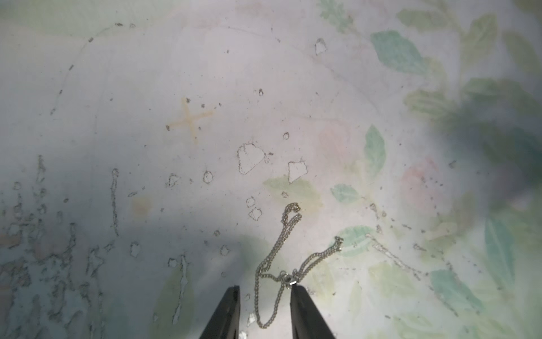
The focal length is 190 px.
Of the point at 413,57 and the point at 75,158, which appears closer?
the point at 75,158

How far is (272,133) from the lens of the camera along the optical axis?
0.14 m

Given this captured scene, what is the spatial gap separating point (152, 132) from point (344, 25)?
165 millimetres

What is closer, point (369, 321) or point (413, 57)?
point (369, 321)

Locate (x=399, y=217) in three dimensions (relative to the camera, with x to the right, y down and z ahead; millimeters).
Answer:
(101, 25, 142)

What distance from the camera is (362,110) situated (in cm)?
14.6

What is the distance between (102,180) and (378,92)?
8.12 inches

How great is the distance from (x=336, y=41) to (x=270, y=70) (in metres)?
0.06

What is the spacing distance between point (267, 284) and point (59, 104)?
0.580 ft

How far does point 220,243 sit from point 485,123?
231 millimetres

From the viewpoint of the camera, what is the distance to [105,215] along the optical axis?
12.1 centimetres

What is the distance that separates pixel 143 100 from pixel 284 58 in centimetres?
10.5

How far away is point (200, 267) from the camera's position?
0.12m

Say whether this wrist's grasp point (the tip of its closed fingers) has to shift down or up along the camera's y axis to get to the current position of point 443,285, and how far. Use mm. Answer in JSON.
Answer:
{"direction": "down", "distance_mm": 22}

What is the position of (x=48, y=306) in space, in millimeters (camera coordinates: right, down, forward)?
(-130, 70, 113)

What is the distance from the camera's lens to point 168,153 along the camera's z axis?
0.13 meters

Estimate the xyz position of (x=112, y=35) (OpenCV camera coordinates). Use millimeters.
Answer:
(-105, -95, 131)

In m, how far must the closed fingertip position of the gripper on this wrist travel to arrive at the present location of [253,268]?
0.03

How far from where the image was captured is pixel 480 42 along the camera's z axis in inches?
6.41

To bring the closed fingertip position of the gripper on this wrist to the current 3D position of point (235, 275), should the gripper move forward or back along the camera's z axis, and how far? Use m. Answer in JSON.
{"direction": "forward", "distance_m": 0.031}

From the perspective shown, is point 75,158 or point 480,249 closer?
point 75,158

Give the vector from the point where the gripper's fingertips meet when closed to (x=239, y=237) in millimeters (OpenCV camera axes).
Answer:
(-17, -15, 33)

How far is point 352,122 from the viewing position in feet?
0.47

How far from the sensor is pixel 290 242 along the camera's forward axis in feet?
0.43

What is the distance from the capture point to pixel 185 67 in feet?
0.44
